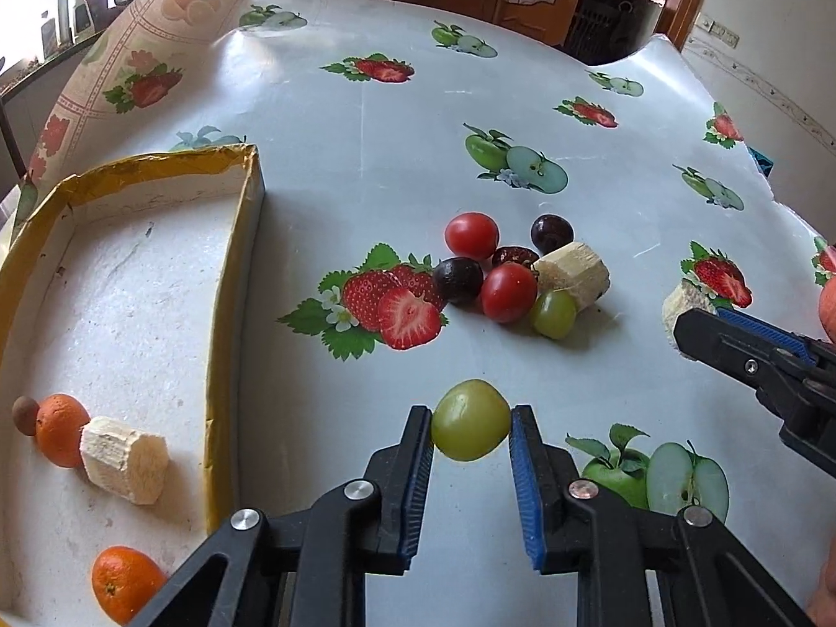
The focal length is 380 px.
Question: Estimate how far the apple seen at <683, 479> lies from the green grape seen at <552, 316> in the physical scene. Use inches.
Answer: 4.1 inches

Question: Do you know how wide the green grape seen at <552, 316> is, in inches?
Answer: 0.9 inches

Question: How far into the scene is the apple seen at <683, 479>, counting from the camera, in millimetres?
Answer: 153 millimetres

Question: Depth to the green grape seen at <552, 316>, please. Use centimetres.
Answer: 18.4 centimetres

